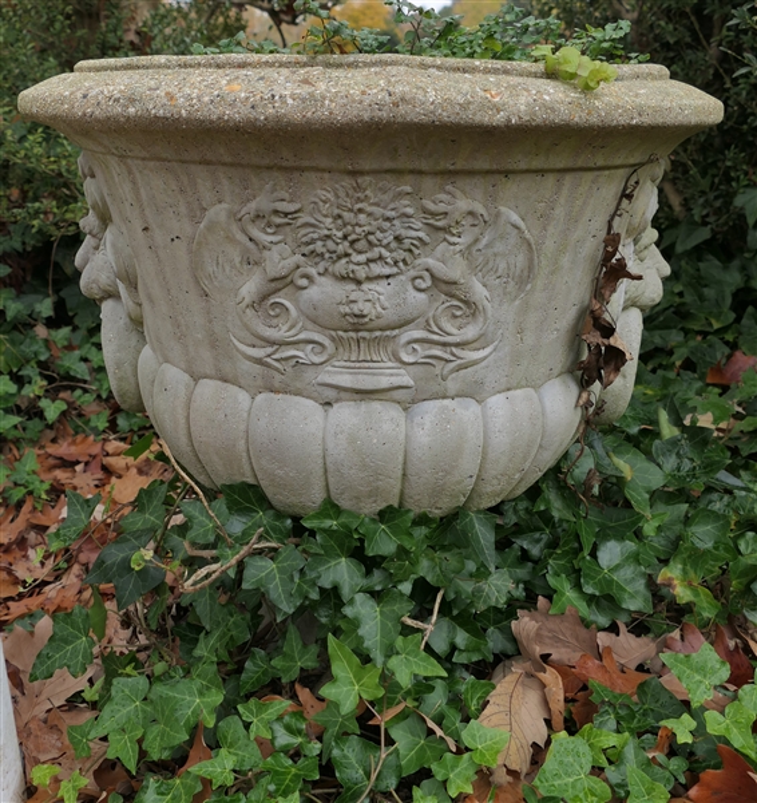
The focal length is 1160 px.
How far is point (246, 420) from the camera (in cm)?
104.0
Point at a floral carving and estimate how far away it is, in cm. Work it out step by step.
Location: (363, 279)
Edge pixels: (197, 276), (528, 281)
Size in the image = √((528 - 197)² + (281 - 276)²) = 331 px
True size ≈ 27.9 cm
Distance from the camera = focal length × true size / size in the image = 1160 × 27.9 / 331 = 97.8 cm
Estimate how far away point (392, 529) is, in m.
1.059
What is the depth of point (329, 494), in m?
1.056
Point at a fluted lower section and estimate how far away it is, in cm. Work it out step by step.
Location: (360, 443)
Edge pixels: (155, 427), (561, 455)
Size in the image = √((561 - 155)² + (455 - 427)²) = 407 px
True size ≈ 36.7 cm
Distance from the camera = focal length × true size / size in the image = 1160 × 36.7 / 407 = 104.6 cm
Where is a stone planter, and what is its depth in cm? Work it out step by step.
Location: (361, 260)
Edge pixels: (83, 254), (666, 271)
Size in the image = √((666 - 83)² + (271 - 254)²) = 583 px
True size ≈ 49.8 cm
Distance from the camera = focal length × true size / size in the image = 1160 × 49.8 / 583 = 99.1 cm
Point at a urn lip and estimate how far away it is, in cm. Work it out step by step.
Location: (356, 97)
Edge pixels: (19, 97), (720, 102)
Size in the image = √((720 - 19)² + (102 - 97)²) = 701 px
True size ≈ 54.2 cm
Distance from the camera = focal length × true size / size in the image = 1160 × 54.2 / 701 = 89.7 cm
